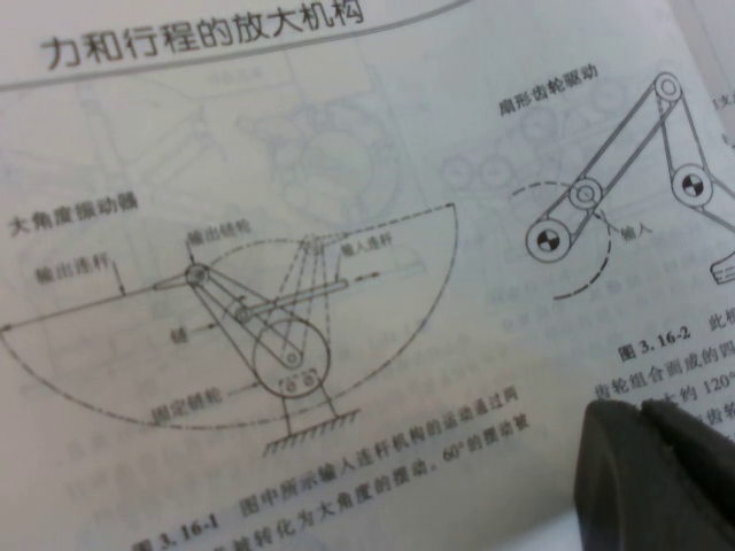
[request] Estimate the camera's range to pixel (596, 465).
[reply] ~10.3 centimeters
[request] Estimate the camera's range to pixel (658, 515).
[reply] ~7.9 centimeters
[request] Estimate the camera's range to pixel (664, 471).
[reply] ~8.9 centimeters
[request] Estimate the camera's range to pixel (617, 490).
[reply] ~8.7 centimeters
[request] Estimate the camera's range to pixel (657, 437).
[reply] ~9.8 centimeters
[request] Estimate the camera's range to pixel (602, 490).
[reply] ~9.9 centimeters
